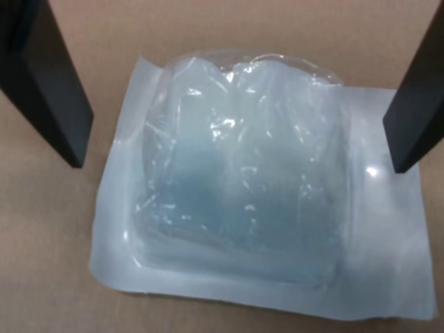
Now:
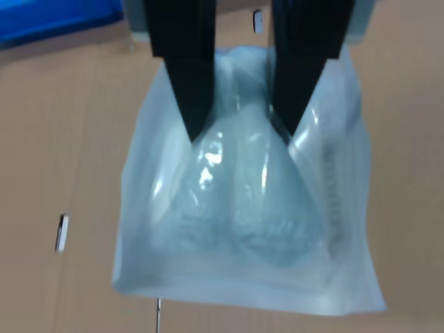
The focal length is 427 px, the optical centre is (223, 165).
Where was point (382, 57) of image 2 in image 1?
out of view
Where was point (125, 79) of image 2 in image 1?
out of view
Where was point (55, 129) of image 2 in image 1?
out of view
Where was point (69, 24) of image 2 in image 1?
out of view
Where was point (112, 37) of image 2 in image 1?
out of view
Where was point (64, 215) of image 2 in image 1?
out of view
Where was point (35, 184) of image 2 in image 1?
out of view
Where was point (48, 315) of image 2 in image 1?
out of view
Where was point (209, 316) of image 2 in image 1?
out of view
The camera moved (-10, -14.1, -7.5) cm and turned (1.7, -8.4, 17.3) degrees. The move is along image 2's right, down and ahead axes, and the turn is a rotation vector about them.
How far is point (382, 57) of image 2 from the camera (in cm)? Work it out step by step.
In image 1: out of view, so can't triangulate
Depth ≈ 32.4 cm
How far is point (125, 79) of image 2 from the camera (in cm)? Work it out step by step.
In image 1: out of view, so can't triangulate
Depth ≈ 38.4 cm
